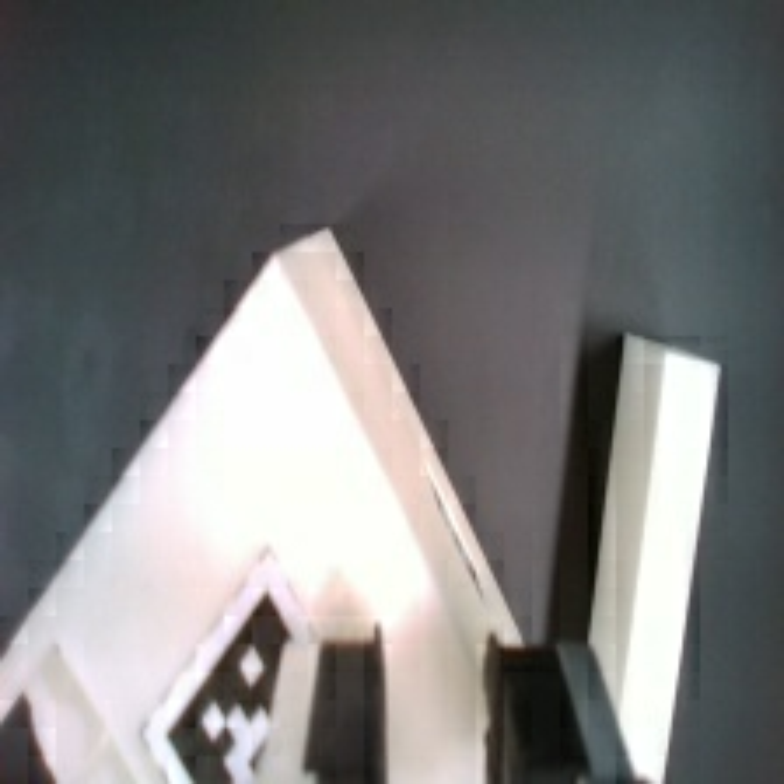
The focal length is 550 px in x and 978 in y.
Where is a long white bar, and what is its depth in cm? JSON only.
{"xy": [666, 407], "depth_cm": 19.4}
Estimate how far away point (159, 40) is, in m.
0.200
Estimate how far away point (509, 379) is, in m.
0.221
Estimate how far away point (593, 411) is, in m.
0.224
